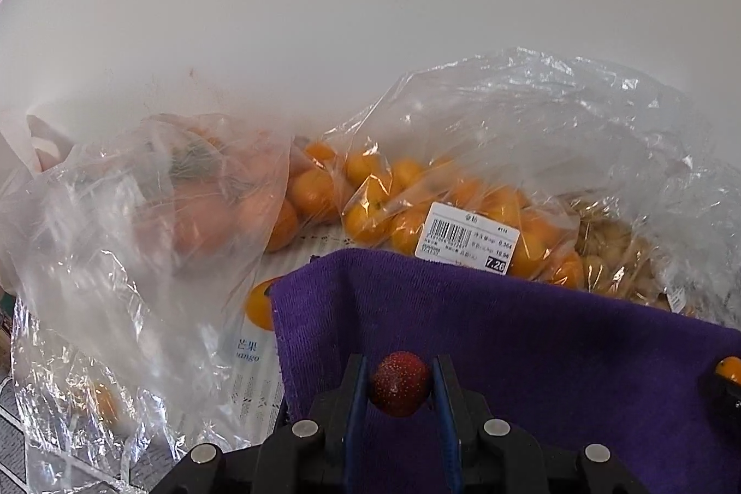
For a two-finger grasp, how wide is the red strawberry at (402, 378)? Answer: Maybe 2 centimeters.
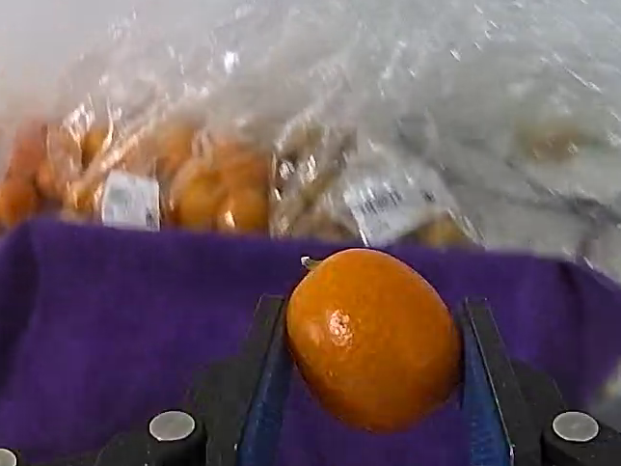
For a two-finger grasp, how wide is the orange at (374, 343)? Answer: Maybe 3 centimeters.
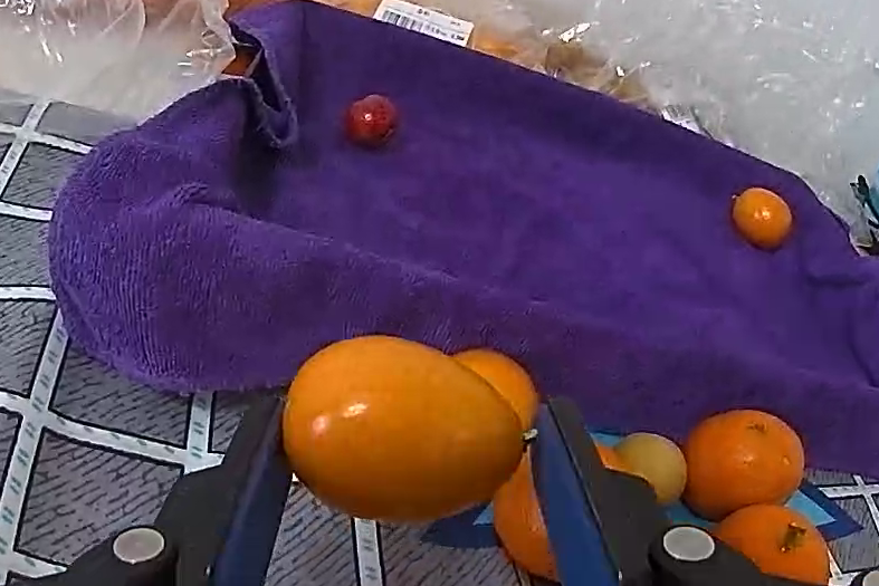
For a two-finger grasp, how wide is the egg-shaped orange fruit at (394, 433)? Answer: Maybe 4 centimeters.
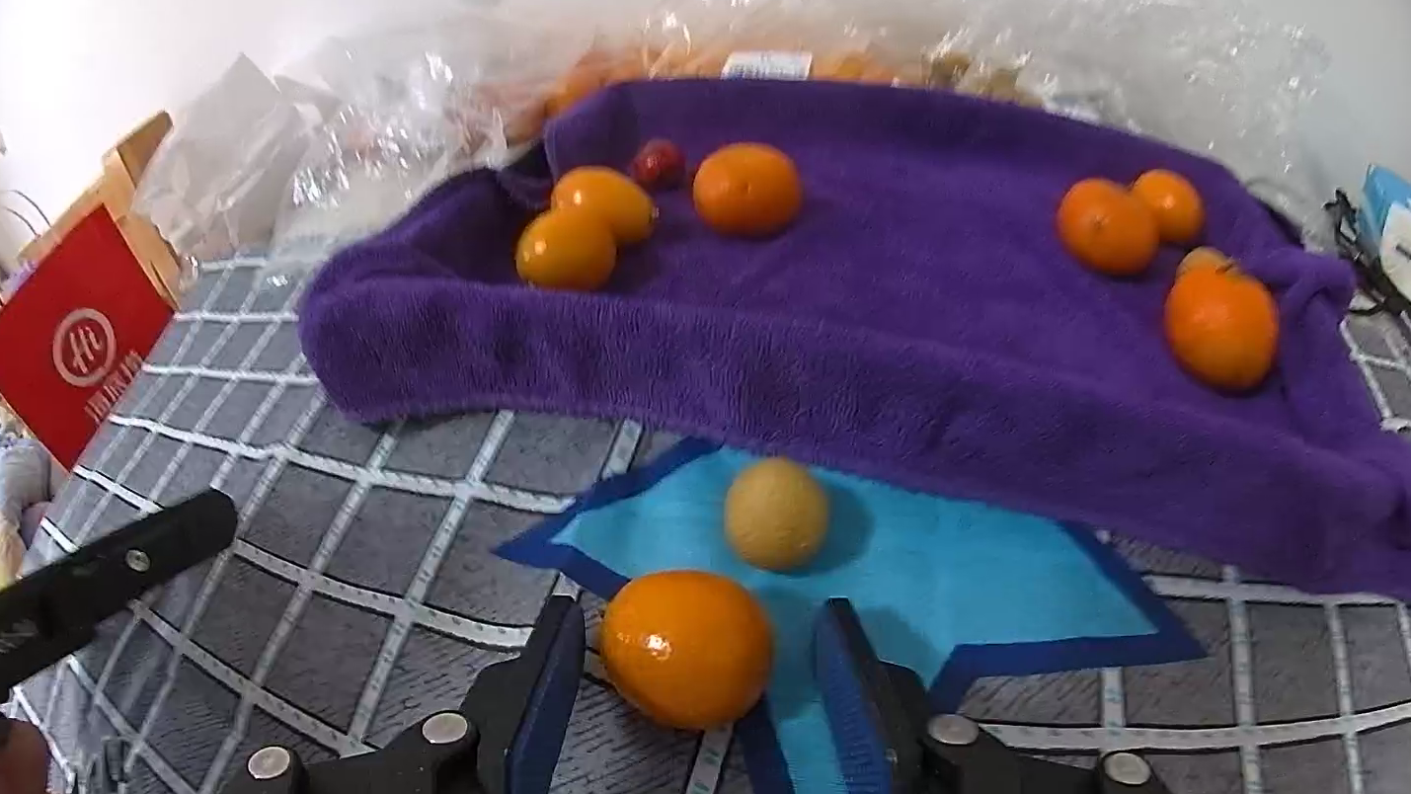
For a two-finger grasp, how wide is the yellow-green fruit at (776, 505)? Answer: Maybe 2 centimeters.
